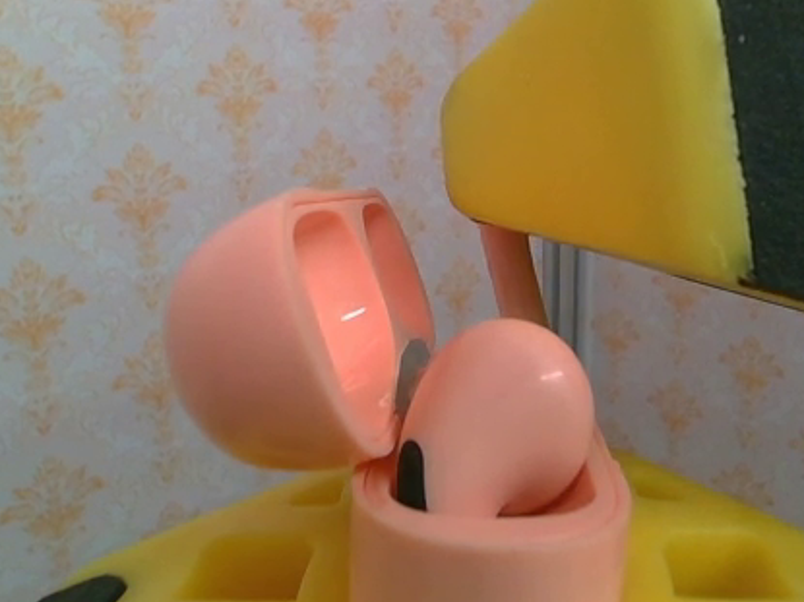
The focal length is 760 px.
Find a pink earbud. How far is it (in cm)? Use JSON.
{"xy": [494, 436], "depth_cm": 5.5}
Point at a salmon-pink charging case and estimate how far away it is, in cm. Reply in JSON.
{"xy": [297, 308], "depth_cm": 5.3}
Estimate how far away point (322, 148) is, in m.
0.581
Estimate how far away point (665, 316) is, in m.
0.734
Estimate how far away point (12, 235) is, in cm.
43.4
